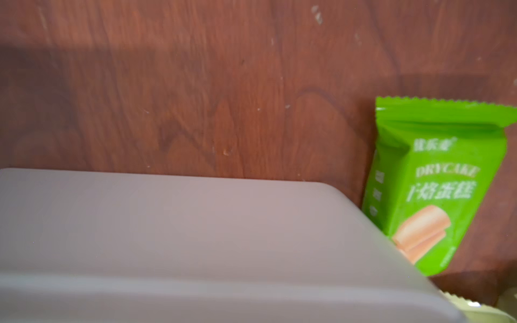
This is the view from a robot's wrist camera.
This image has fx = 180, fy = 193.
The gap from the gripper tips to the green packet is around 3.7 inches.
